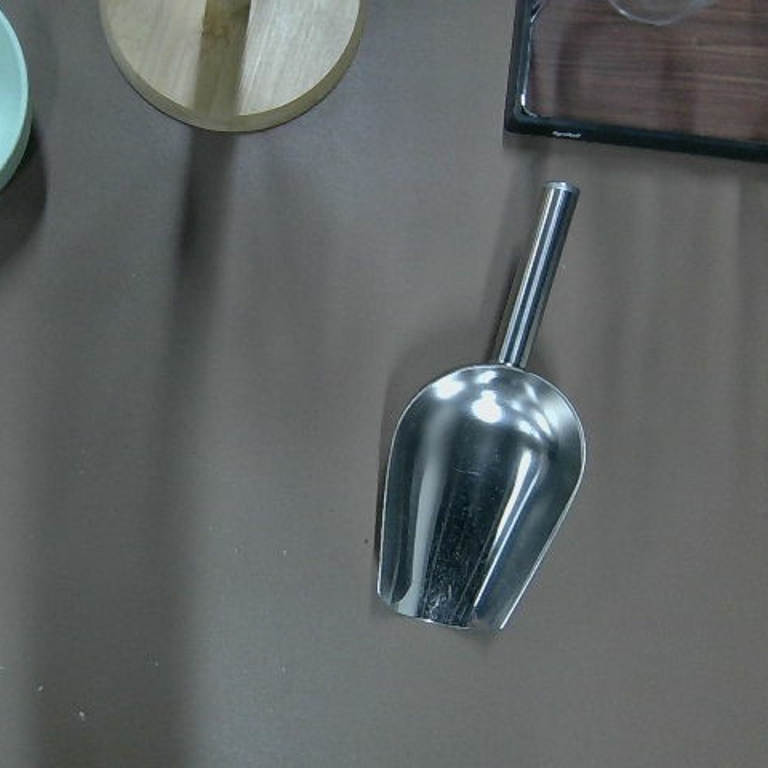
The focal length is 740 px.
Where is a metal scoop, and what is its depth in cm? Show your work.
Pixel: (488, 447)
Edge pixels: (443, 377), (585, 448)
Size in pixels = √((585 - 443)² + (448 - 377)²) = 159 px
Real size ≈ 8.0 cm
Depth = focal length × real size / size in pixels = 740 × 8.0 / 159 = 37.2 cm
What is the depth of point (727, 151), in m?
0.415
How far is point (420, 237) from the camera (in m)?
0.417
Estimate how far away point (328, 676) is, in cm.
40.7
